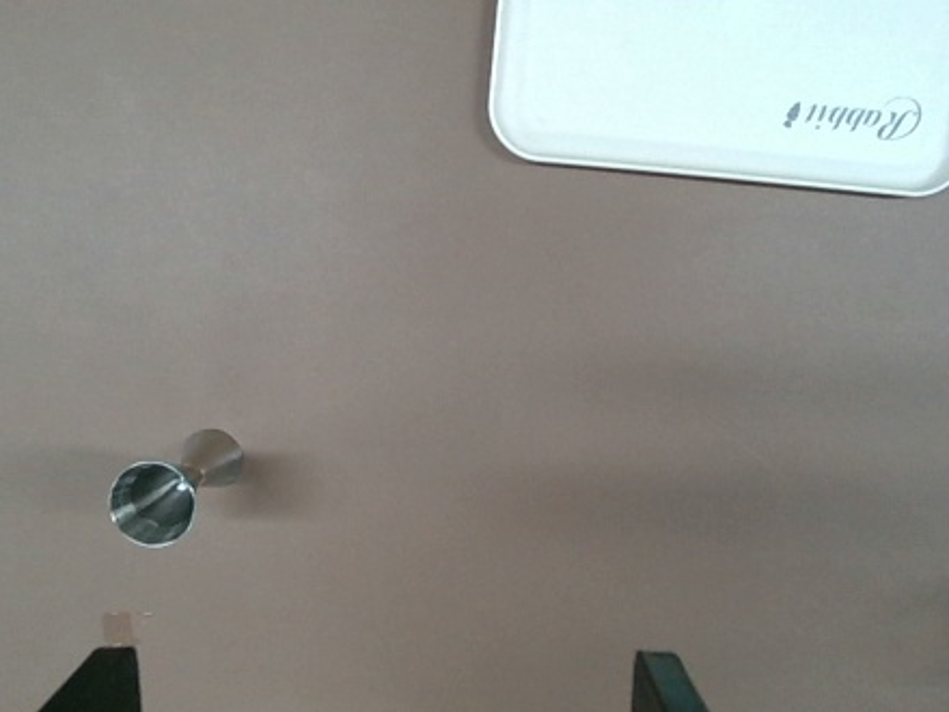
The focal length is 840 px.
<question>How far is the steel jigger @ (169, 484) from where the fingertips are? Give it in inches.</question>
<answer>13.5 inches</answer>
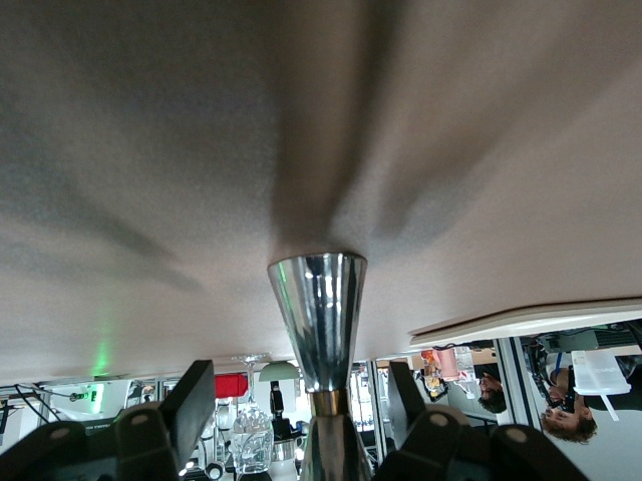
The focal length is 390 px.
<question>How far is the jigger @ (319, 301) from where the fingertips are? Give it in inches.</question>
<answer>1.9 inches</answer>
